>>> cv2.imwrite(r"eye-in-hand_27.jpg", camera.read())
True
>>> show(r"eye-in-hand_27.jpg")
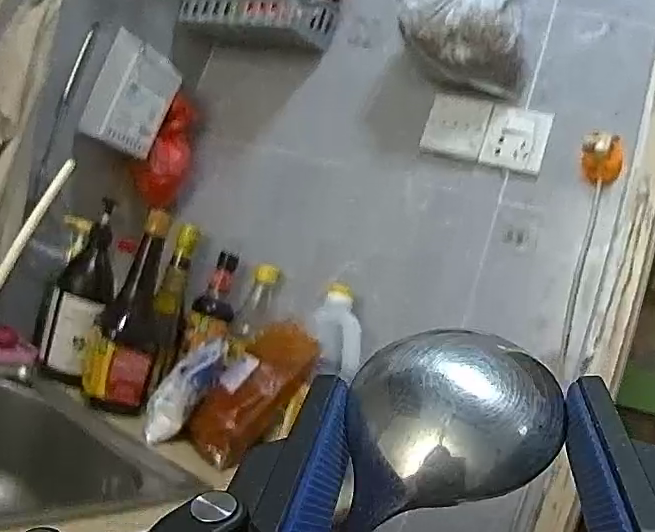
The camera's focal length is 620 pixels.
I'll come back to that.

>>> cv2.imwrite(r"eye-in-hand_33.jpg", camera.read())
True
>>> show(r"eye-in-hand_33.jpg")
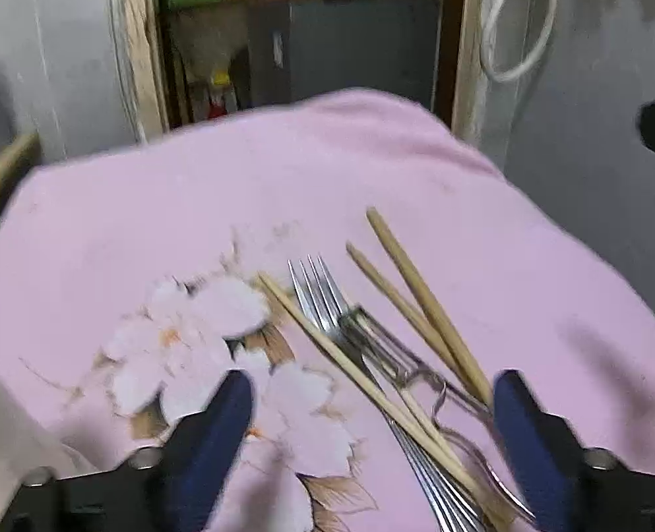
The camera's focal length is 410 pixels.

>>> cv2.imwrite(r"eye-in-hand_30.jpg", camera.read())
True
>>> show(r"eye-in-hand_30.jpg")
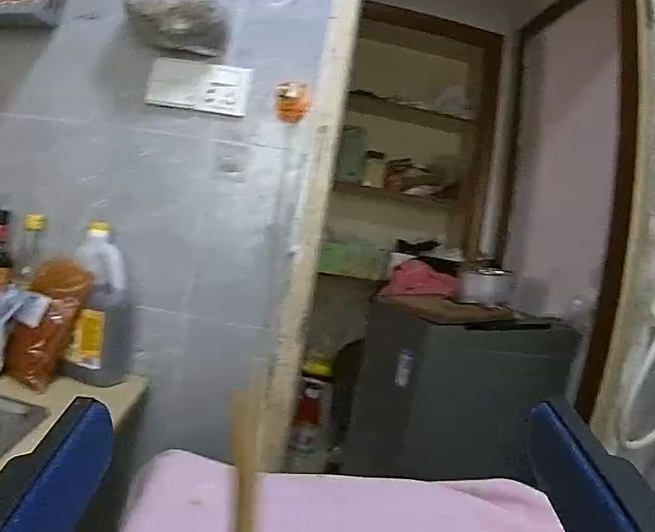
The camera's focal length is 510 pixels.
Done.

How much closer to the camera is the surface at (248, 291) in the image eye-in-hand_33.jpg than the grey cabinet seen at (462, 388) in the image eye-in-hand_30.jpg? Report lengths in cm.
104 cm.
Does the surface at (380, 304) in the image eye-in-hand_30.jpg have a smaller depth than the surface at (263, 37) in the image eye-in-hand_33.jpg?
Nope.
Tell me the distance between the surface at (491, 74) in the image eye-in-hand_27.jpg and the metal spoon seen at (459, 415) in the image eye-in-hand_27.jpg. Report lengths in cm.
75 cm.
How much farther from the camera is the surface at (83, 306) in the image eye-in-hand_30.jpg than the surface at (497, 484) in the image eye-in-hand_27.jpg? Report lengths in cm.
61 cm.
